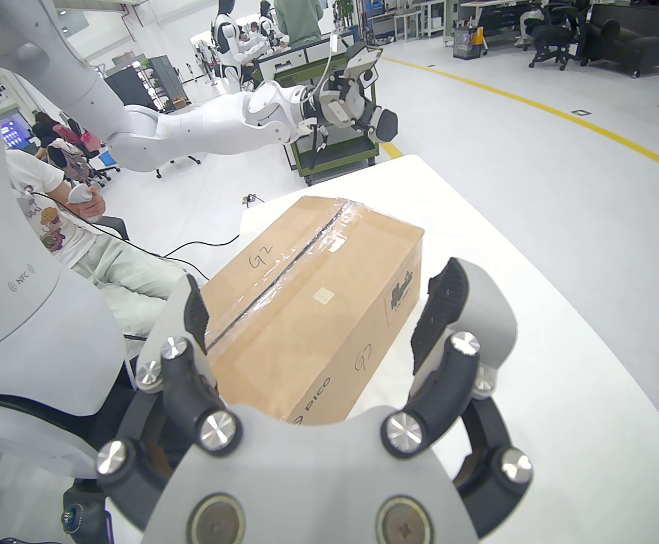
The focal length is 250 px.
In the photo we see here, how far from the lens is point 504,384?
0.310 m

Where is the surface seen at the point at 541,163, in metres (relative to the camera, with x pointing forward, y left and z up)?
(1.460, -1.477, 0.672)

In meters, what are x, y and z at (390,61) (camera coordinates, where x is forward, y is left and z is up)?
(3.951, -1.276, 3.521)

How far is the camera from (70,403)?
0.317 m

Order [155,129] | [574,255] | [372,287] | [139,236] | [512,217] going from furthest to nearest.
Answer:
[139,236] > [512,217] > [574,255] > [155,129] > [372,287]

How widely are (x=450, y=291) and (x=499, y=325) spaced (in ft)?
0.064

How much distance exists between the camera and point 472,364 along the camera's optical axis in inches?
2.57

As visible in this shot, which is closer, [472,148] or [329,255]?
[329,255]

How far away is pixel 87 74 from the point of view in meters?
0.361

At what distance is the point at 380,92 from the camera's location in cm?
303.1

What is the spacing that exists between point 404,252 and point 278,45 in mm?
3662

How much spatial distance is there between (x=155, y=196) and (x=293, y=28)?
7.599ft

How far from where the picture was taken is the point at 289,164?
2.369 m

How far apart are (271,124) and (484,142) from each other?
201.5cm

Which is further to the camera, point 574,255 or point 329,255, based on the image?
point 574,255

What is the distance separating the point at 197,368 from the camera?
0.256 feet

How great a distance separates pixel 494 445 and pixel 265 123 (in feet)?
1.729

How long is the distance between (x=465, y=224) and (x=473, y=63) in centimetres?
413.8

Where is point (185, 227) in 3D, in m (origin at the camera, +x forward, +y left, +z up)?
(2.023, 1.097, 0.314)

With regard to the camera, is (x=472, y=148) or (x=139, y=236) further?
(x=139, y=236)

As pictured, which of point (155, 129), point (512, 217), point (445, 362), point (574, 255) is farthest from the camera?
point (512, 217)

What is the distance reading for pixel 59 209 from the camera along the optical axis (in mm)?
835

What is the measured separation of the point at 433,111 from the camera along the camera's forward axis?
7.552ft
